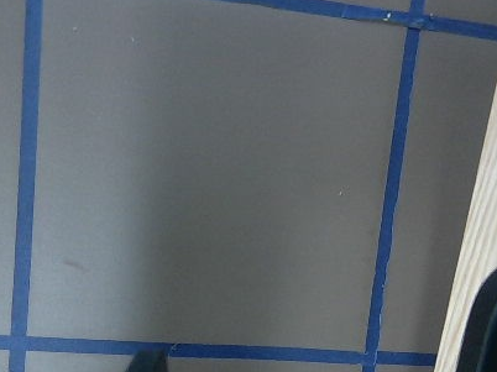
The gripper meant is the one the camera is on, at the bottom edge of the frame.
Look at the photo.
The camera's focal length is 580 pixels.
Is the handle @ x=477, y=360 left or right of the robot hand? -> Right!
